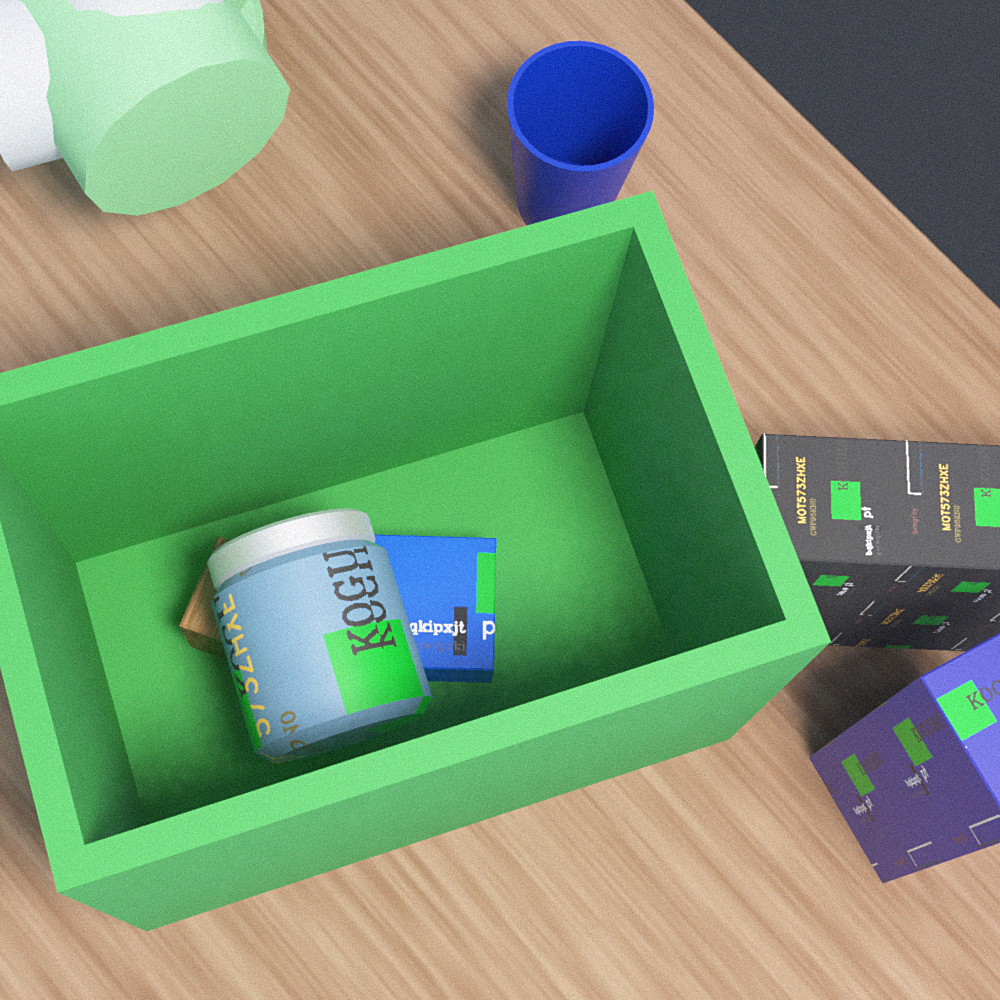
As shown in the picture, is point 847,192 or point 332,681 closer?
point 332,681

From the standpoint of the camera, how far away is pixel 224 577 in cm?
76.8

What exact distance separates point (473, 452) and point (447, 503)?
0.102ft

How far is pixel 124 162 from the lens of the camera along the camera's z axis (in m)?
0.80

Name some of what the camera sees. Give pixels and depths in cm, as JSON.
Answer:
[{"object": "cup", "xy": [575, 126], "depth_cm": 92.9}]

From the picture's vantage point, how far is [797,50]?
1399 mm

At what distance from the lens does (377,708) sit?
741mm

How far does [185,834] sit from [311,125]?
47.0 cm

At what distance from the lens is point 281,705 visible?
0.74 meters

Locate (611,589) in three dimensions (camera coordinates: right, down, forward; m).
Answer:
(0.057, 0.046, 0.887)

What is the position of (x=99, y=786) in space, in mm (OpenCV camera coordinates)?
(-165, 118, 712)

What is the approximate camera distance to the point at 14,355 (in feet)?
2.99

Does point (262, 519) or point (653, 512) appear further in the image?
point (262, 519)

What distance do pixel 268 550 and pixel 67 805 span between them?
16.5cm

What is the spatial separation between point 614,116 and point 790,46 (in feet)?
1.82

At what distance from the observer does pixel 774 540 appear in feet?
2.20

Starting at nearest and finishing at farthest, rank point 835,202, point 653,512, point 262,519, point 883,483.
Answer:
point 883,483, point 653,512, point 262,519, point 835,202

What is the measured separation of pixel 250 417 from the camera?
0.77 metres
